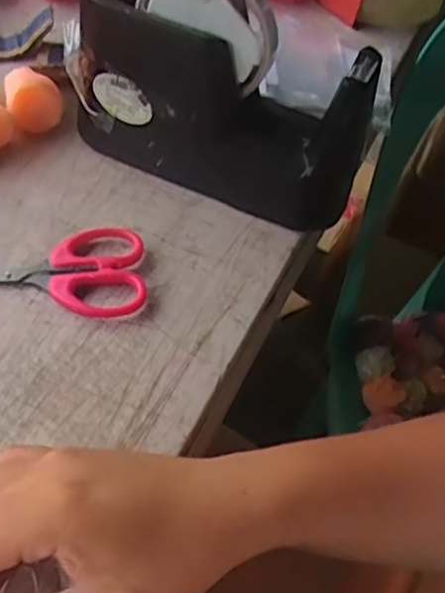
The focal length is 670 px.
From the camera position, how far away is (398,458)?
0.31m

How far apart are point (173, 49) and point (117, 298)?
139 mm

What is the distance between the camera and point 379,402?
721 millimetres

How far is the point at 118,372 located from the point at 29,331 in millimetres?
54

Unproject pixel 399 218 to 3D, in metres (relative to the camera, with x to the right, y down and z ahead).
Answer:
(0.369, -0.163, 1.403)

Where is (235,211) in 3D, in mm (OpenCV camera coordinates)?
(8, -54, 422)

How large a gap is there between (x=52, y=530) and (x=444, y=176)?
1.22 m

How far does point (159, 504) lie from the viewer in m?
0.24

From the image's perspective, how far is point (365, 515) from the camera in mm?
295

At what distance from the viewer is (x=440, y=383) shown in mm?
764

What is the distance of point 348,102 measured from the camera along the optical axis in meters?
0.36

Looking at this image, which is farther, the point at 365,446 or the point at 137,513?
the point at 365,446

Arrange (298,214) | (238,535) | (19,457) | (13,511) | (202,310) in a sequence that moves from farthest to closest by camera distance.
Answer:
(298,214), (202,310), (19,457), (238,535), (13,511)

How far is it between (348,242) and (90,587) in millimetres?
997

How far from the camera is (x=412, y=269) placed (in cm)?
124.5

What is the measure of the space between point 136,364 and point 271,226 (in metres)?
0.13

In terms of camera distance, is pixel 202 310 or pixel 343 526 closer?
pixel 343 526

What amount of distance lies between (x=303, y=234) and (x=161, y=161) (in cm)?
10.1

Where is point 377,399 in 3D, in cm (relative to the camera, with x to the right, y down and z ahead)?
(16.6, 11.1, 72.0)

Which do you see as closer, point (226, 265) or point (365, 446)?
point (365, 446)

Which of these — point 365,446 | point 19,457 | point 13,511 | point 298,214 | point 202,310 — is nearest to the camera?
point 13,511

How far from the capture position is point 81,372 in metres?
0.34

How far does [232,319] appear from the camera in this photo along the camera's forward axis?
0.37 metres
